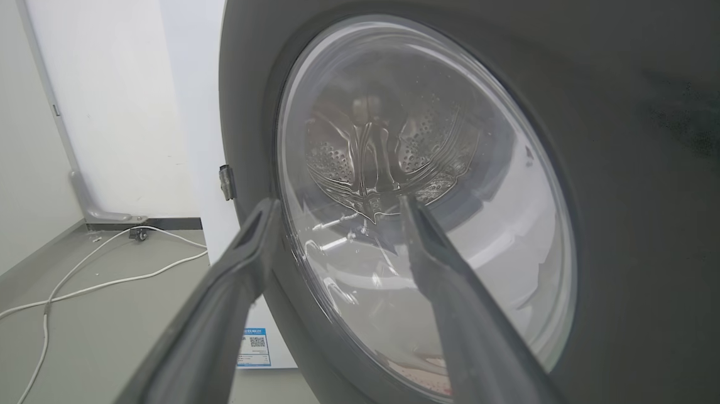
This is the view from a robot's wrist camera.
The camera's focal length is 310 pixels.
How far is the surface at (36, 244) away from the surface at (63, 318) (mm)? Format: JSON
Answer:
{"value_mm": 299}
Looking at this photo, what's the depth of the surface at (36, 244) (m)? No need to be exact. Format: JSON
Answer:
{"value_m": 0.87}
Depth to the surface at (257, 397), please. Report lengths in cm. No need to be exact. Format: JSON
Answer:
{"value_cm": 61}
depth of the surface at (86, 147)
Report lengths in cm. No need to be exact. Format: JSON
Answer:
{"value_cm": 98}
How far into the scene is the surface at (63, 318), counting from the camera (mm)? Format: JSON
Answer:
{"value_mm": 752}
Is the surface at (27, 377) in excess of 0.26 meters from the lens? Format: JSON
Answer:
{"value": true}
